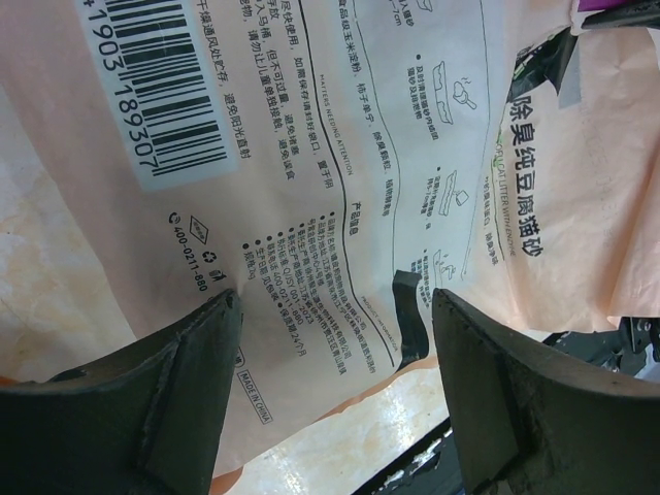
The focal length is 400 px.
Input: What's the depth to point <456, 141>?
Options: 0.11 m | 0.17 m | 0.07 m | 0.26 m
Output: 0.17 m
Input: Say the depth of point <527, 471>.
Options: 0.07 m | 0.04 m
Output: 0.07 m
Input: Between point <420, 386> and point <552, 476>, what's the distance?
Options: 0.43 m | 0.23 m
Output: 0.23 m
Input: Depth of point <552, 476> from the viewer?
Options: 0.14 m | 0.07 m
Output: 0.07 m
